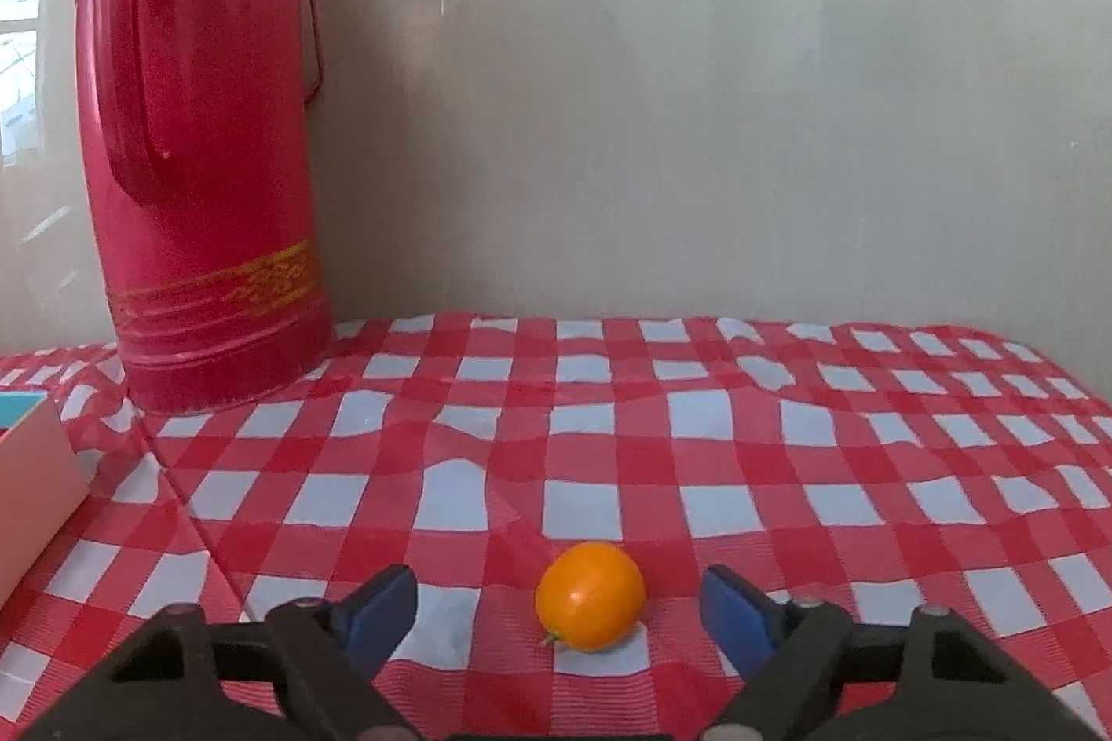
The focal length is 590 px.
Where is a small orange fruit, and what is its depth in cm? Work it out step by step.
Location: (591, 596)
Edge pixels: (535, 596), (645, 596)
Size in pixels = 645 - 535 = 110 px
True size: about 3.2 cm
Distance from the camera = focal length * true size / size in pixels = 590 * 3.2 / 110 = 17.2 cm
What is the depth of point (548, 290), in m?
0.412
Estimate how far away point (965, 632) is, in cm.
7.3
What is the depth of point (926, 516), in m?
0.219
